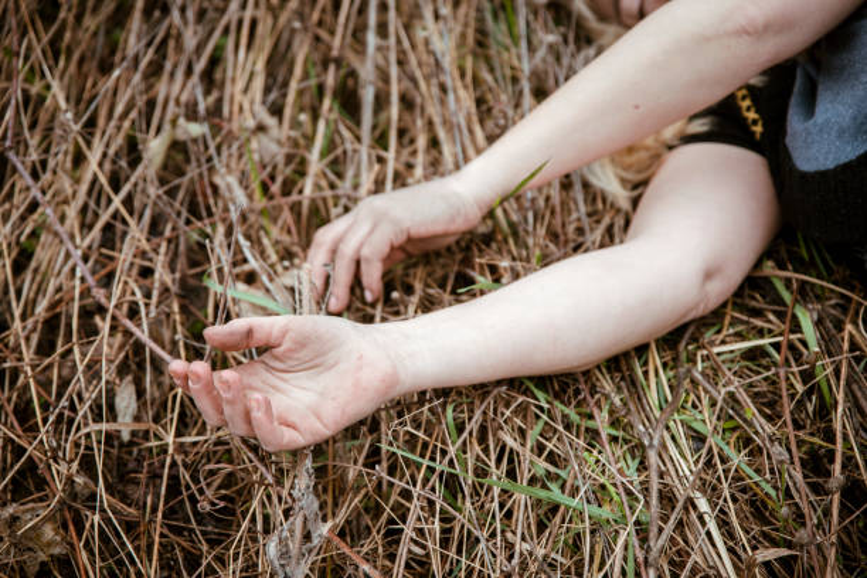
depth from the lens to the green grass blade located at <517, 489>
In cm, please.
54.2 cm.
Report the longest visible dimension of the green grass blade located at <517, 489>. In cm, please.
Somewhere around 19.0 cm.
